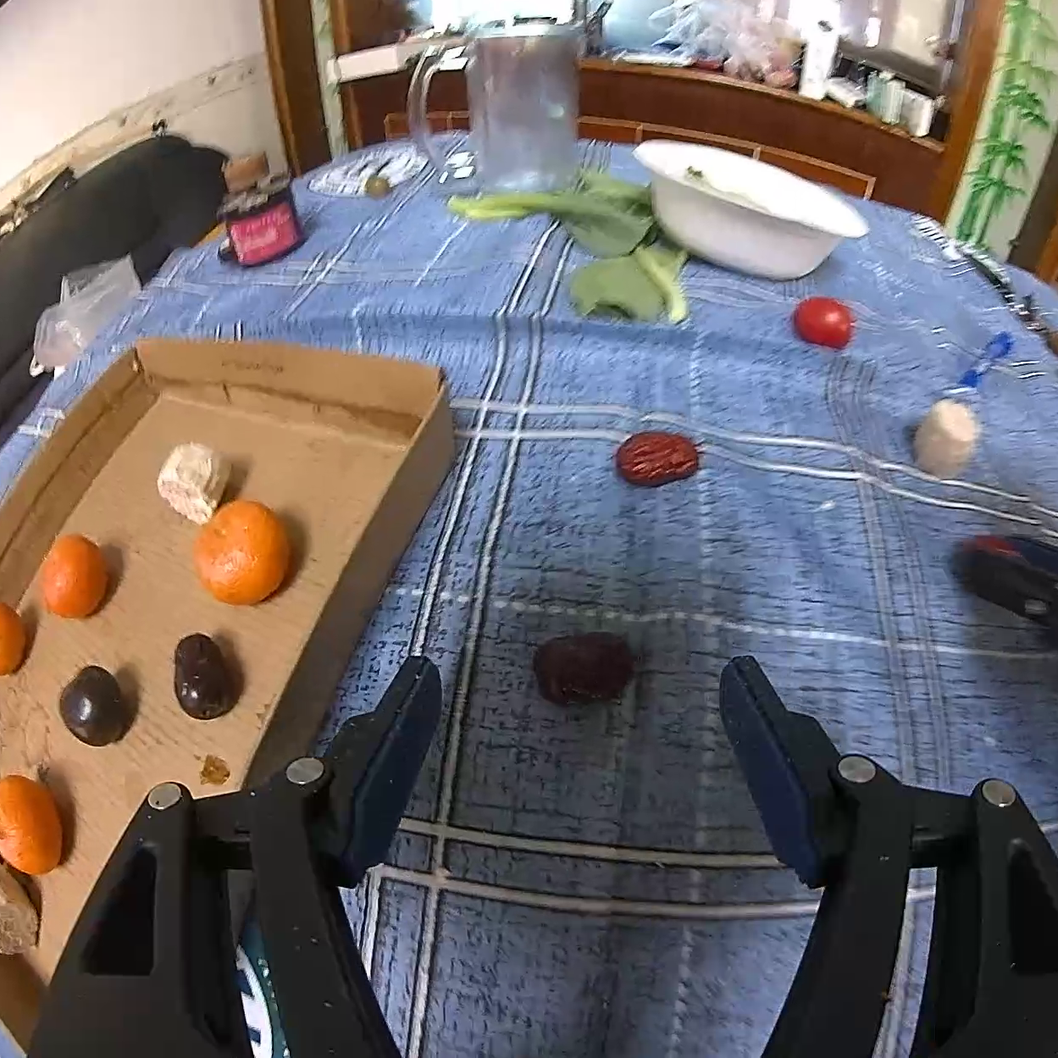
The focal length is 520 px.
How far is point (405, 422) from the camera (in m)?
0.180
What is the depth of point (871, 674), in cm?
14.4
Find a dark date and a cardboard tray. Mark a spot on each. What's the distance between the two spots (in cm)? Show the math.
Dark date: pixel (584, 669), depth ≈ 13.4 cm
Cardboard tray: pixel (423, 457), depth ≈ 15.5 cm
Difference across the image ≈ 7.7 cm
Depth difference = 15.5 - 13.4 = 2.1 cm
Straight-line distance = √(difference across the image² + depth difference²) = √(7.7² + 2.1²) = 8.0 cm
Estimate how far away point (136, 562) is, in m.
0.153
